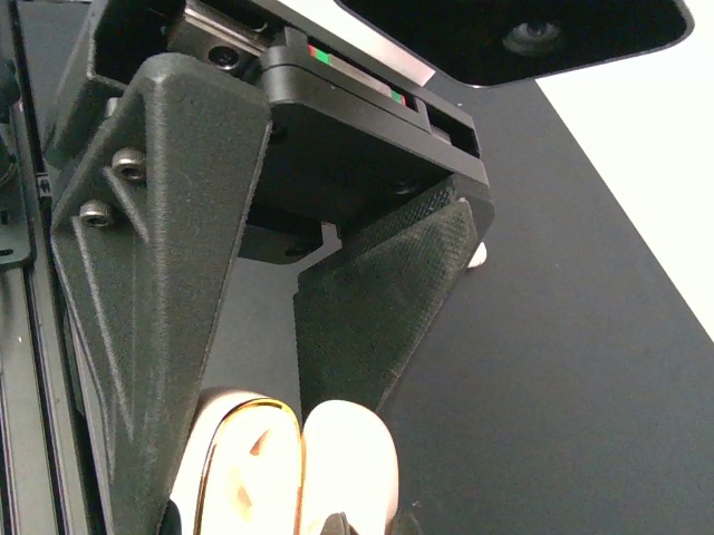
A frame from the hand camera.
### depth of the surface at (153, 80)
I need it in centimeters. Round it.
7 cm.

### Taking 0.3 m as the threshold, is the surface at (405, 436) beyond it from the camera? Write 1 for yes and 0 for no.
1

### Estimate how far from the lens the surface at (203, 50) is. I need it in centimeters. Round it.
9 cm.

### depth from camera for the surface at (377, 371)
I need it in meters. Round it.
0.11 m.

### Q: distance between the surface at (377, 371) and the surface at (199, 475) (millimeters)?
43 mm.

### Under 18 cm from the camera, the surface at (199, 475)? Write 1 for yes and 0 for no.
1

